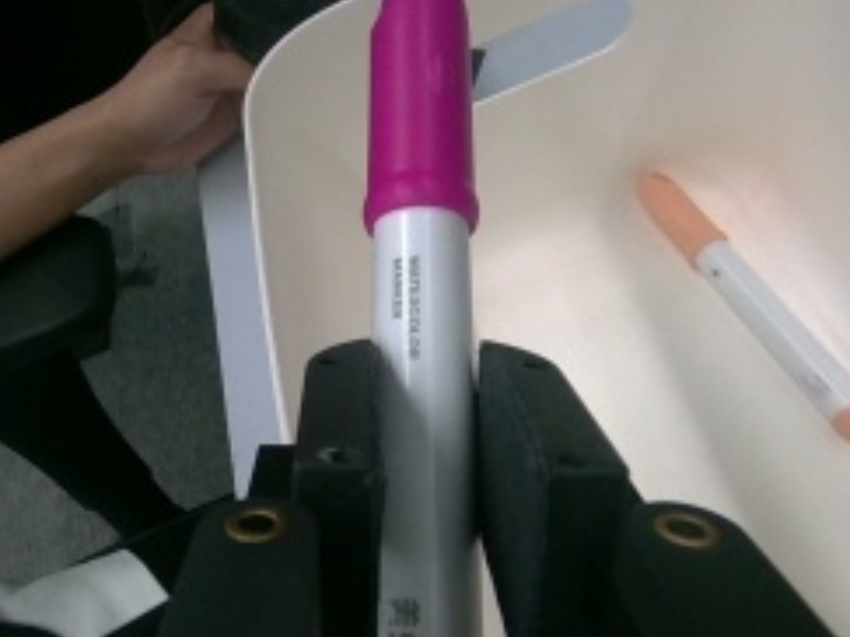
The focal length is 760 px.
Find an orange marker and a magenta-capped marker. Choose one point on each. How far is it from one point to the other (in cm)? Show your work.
Orange marker: pixel (830, 390), depth ≈ 26.2 cm
Magenta-capped marker: pixel (418, 36), depth ≈ 13.7 cm
Offset across the image ≈ 17.0 cm
Depth offset = 26.2 - 13.7 = 12.5 cm
Straight-line distance = sqrt(offset across the image^2 + depth offset^2) = sqrt(17.0^2 + 12.5^2) = 21.1 cm
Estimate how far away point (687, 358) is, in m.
0.30
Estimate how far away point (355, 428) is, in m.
0.08
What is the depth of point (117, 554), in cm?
46.9
